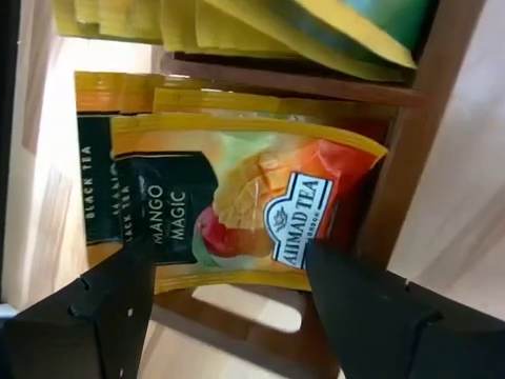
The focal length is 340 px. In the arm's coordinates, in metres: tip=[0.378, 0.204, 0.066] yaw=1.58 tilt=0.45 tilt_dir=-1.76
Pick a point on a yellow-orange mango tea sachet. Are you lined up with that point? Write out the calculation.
Yellow-orange mango tea sachet: at (233, 205)
Going straight down, the gripper lands at: (236, 252)
Offset right in the image ≈ 0.001 m
Offset up in the image ≈ 0.018 m
Image right, in the arm's axes = (cos(yaw), sin(yaw)) = (cos(1.58), sin(1.58)) = (-0.009, 1.000)
Image up, in the arm's axes = (-sin(yaw), cos(yaw)) = (-1.000, -0.009)
Move = offset right · image right + offset up · image up = 0.001 · (-0.009, 1.000) + 0.018 · (-1.000, -0.009) = (-0.018, 0.001) m
Goal = tip + move = (0.378, 0.204) + (-0.018, 0.001) = (0.360, 0.205) m
Distance to move = √((-0.018)² + 0.001²) = 0.018 m
Lined up (within 0.02 m)? 0.018 < 0.02, so yes
